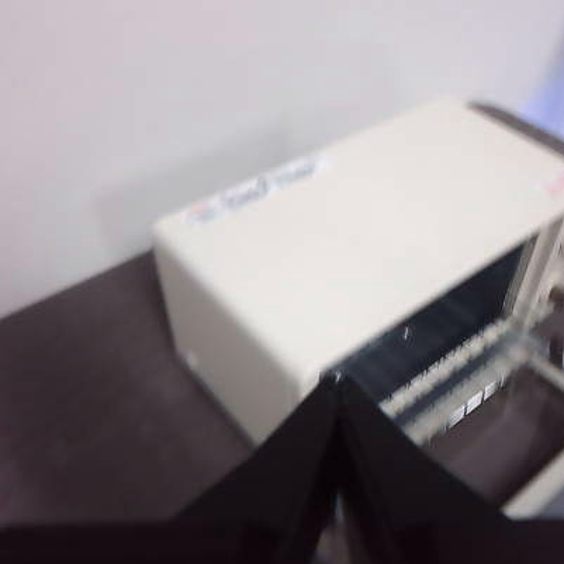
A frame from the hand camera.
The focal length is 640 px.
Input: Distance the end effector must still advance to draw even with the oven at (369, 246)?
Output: 379 millimeters
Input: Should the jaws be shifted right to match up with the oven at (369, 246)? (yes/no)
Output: Yes
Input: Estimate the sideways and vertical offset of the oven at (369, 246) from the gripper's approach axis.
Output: 25 millimeters right and 90 millimeters down
